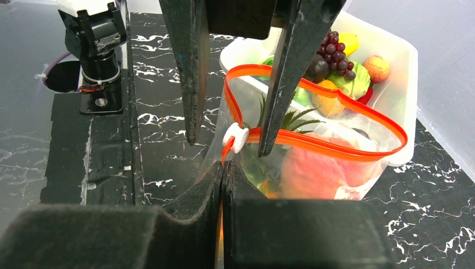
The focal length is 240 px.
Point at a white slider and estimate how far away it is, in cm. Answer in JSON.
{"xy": [236, 131], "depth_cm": 13.6}
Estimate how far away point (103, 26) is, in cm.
37.0
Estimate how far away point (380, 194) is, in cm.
46.7
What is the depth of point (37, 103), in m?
0.416
